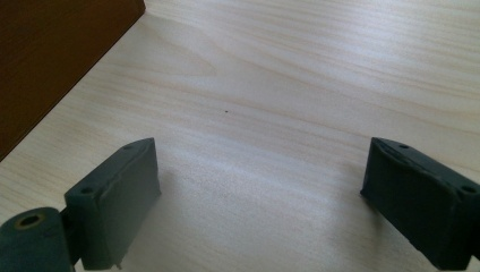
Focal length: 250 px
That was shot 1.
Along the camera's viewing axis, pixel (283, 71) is 0.14 m out.
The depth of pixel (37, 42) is 0.12 m.
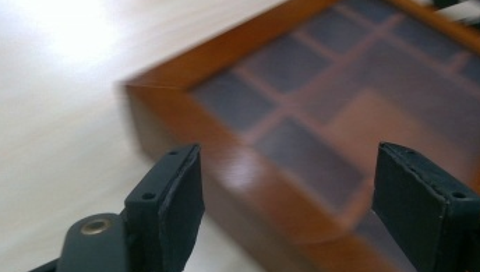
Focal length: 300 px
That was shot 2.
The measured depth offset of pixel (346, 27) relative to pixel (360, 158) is 0.07 m.
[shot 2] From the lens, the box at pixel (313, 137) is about 0.17 m away.
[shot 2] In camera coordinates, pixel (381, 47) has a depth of 0.24 m.
